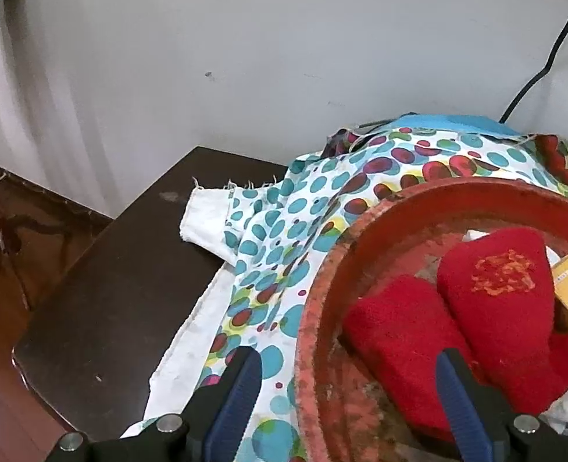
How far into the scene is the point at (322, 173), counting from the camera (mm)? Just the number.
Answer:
405
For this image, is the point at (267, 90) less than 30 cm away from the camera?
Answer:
No
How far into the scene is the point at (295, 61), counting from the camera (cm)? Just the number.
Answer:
47.1
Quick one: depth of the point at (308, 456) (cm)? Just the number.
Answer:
12.3
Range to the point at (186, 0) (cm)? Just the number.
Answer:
47.6
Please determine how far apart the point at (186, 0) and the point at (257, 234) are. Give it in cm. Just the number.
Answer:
40.0
